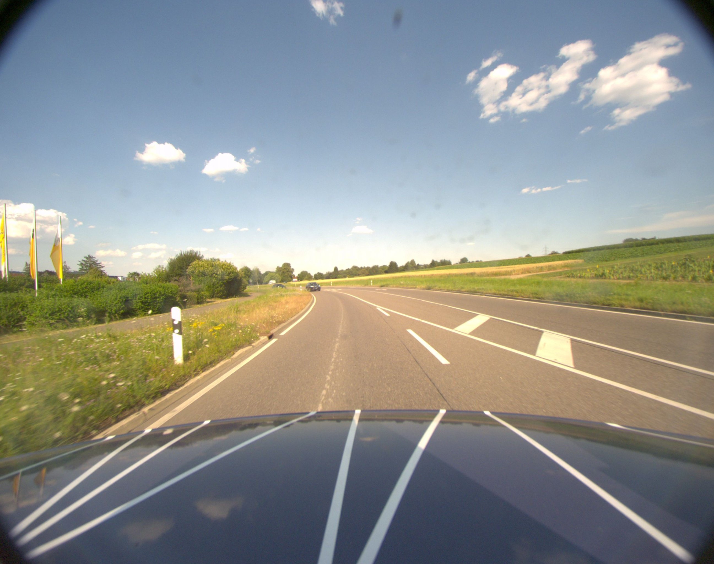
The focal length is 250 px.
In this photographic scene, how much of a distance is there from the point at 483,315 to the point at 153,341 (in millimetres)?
10495

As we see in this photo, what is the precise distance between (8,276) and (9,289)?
7005 mm

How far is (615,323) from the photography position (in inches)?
292

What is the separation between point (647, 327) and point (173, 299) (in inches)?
829

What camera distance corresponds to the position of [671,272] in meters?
18.4

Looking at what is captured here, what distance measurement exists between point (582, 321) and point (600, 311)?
2.12 m

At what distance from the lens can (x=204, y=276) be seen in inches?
943

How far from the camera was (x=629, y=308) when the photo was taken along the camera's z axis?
27.4 feet

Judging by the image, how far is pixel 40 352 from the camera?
5.09 m

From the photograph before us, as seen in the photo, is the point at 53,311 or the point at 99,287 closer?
the point at 53,311

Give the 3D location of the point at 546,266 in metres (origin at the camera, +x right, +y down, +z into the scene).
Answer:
(26.44, -2.54, 35.15)

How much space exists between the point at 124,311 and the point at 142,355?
11.1 metres

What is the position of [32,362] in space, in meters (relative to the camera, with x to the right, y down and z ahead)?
(-5.21, 1.24, 4.01)

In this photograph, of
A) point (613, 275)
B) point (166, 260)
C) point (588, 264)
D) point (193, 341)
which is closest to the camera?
point (193, 341)

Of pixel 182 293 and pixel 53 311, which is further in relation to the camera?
pixel 182 293

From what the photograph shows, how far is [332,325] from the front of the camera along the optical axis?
933cm

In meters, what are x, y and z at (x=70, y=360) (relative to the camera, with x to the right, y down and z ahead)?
(-4.91, 1.30, 4.27)

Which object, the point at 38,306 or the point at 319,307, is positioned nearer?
the point at 38,306

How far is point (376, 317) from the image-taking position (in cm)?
1088

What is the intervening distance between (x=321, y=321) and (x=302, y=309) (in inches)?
142

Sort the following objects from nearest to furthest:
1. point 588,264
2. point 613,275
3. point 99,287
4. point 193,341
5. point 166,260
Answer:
point 193,341
point 99,287
point 613,275
point 588,264
point 166,260

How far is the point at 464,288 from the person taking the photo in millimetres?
20178

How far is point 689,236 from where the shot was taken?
255ft
